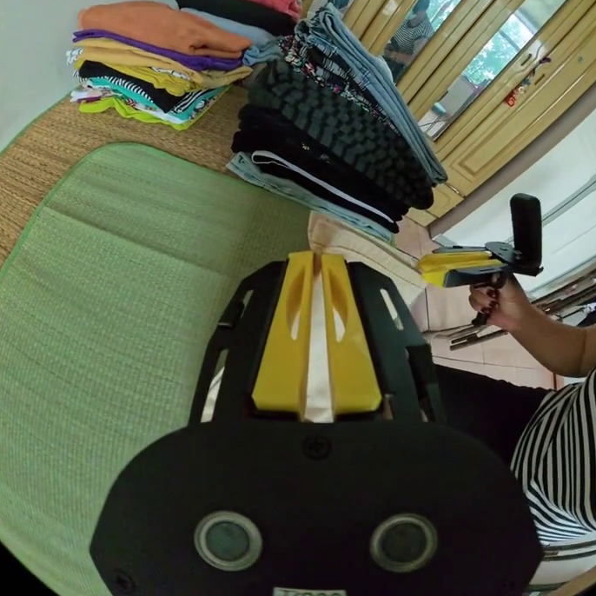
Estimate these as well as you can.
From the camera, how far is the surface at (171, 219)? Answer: Estimated at 337 millimeters.
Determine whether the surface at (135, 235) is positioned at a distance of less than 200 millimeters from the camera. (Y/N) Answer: N.
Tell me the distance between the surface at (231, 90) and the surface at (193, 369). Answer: Somewhere around 649 millimeters.
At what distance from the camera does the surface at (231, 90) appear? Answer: The surface at (231, 90) sits about 475 millimeters away.
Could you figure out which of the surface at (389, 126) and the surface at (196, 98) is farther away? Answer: The more distant is the surface at (196, 98).
